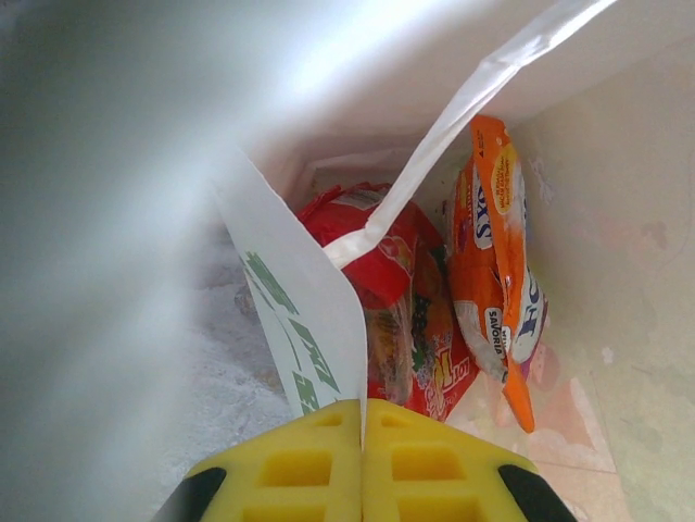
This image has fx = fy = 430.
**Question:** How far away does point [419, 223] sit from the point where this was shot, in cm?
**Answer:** 26.4 cm.

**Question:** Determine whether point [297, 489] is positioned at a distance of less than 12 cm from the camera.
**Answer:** Yes.

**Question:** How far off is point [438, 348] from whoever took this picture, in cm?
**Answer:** 26.2 cm.

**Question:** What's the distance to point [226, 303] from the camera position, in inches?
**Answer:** 12.3 in.

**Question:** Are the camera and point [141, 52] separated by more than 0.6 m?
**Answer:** No.

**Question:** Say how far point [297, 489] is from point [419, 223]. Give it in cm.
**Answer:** 21.8 cm.

